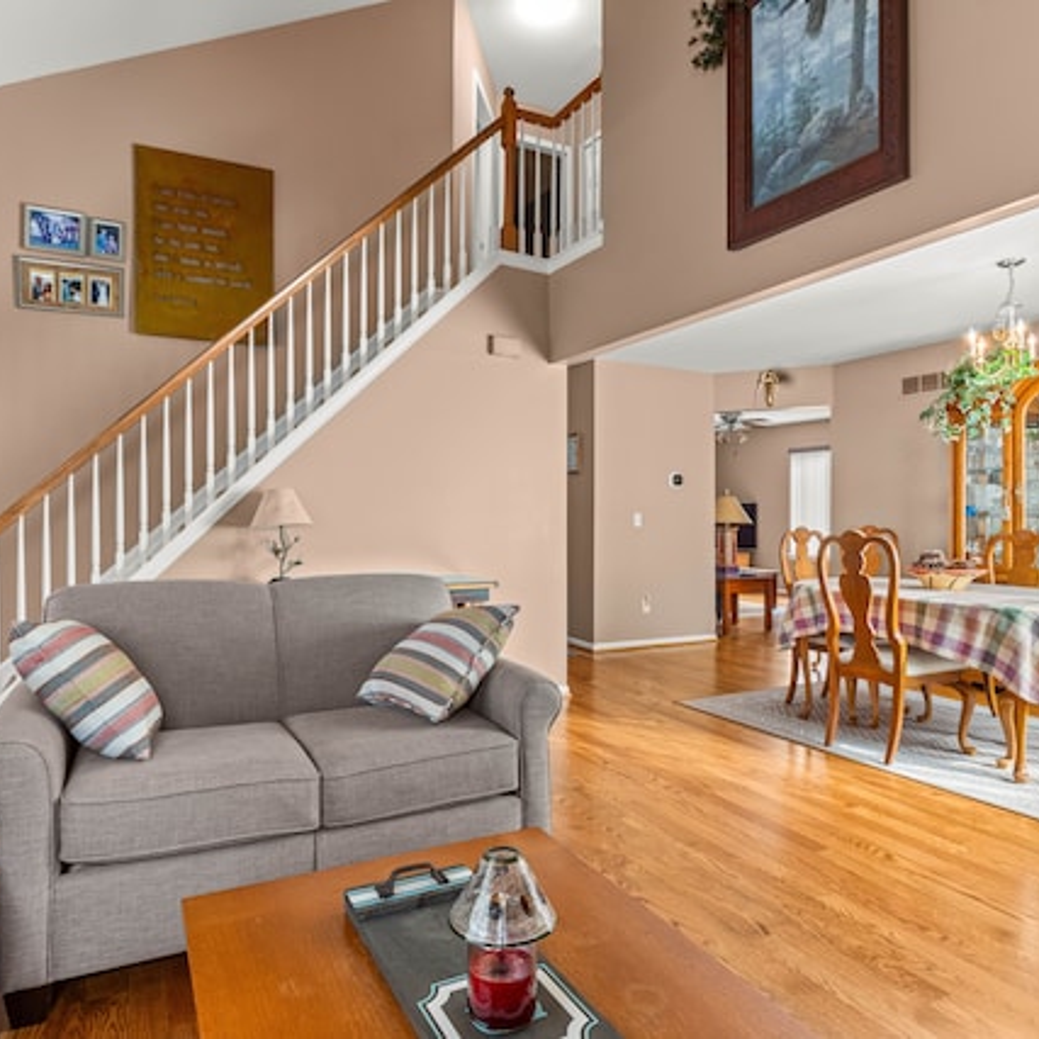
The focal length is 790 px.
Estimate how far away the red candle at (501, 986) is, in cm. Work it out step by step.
Edge pixels: (501, 946), (501, 1030)
Actual size ≈ 11.3 cm
Apparent size = 1030 - 946 = 84 px
Depth = focal length × actual size / apparent size = 790 × 11.3 / 84 = 106.3 cm
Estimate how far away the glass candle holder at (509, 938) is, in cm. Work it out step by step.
Edge pixels: (488, 848), (526, 1024)
Actual size ≈ 24.2 cm
Apparent size = √((526 - 488)² + (1024 - 848)²) = 180 px
Depth = focal length × actual size / apparent size = 790 × 24.2 / 180 = 106.2 cm
